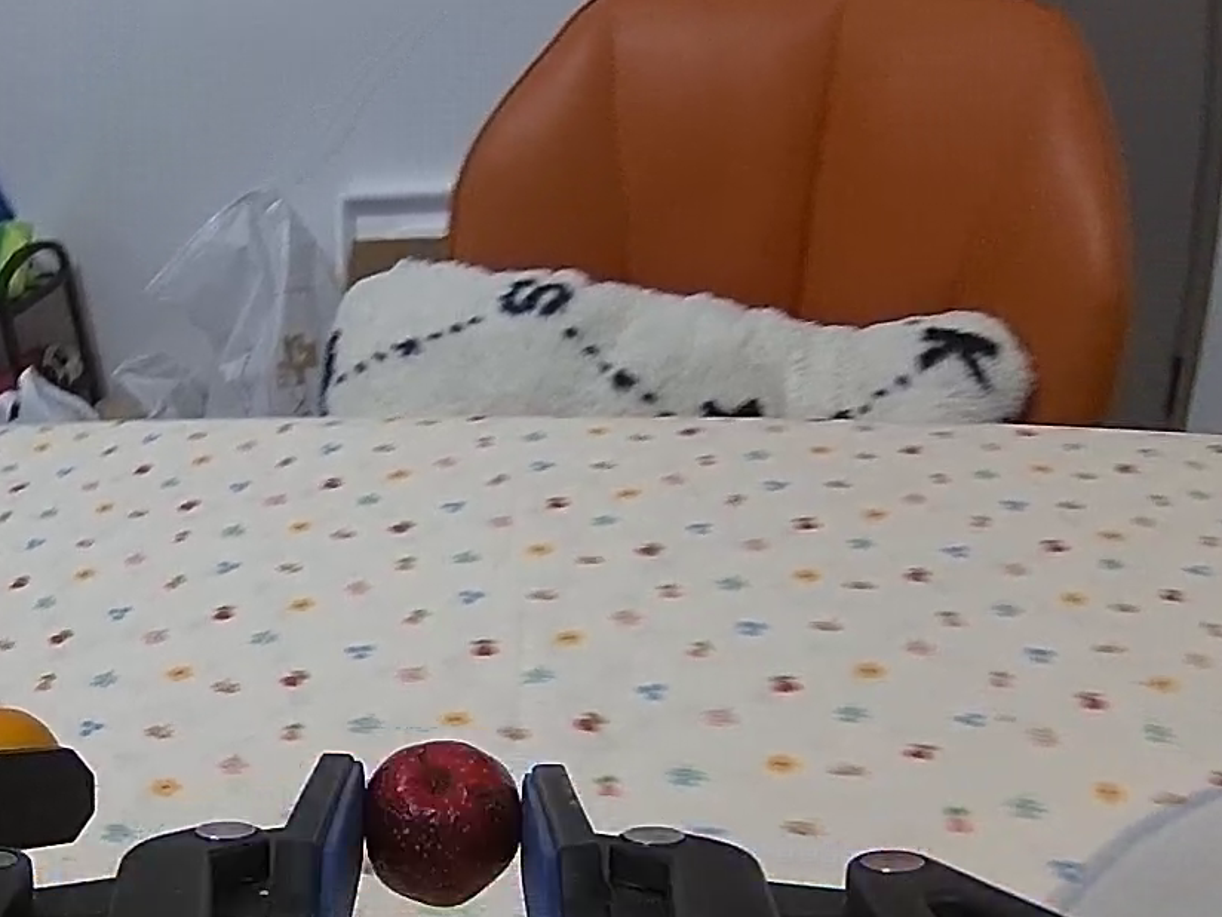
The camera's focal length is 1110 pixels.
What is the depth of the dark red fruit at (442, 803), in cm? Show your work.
True span ≈ 2.1 cm
Endpoints: (442, 741), (442, 907)
Span in pixels = 907 - 741 = 166 px
Depth = focal length × true span / span in pixels = 1110 × 2.1 / 166 = 14.0 cm
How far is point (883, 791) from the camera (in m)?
0.26
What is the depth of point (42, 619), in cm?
36.5
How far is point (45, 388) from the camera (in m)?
1.48
